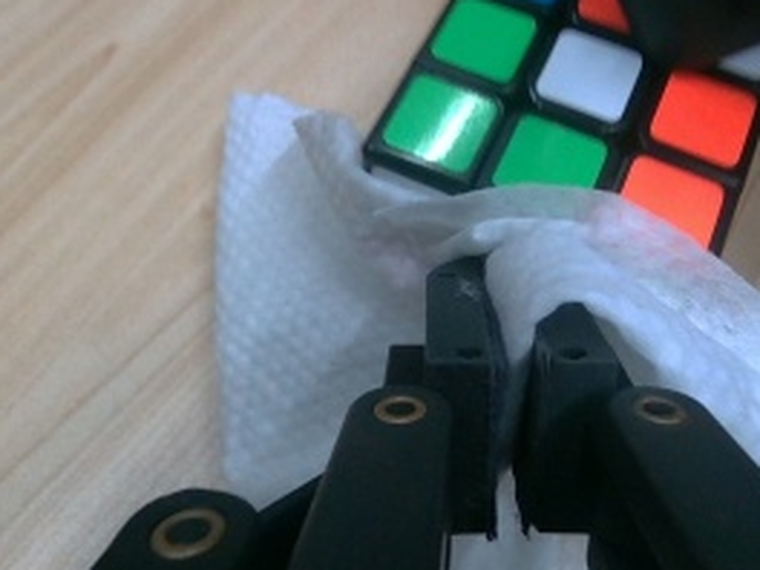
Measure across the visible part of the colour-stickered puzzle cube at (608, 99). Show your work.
Real size ≈ 5.5 cm
Edges: (426, 43), (753, 144)
Size in the image = √((753 − 426)² + (144 − 43)²) = 342 px
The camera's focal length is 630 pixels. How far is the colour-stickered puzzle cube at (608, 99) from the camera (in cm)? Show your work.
Depth = focal length × real size ÷ size in the image = 630 × 5.5 ÷ 342 = 10.1 cm
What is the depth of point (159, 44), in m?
0.174
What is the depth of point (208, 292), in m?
0.148
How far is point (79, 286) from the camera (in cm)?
14.9
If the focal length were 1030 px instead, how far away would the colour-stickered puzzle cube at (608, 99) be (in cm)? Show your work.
Depth = focal length × real size ÷ size in the image = 1030 × 5.5 ÷ 342 = 16.6 cm
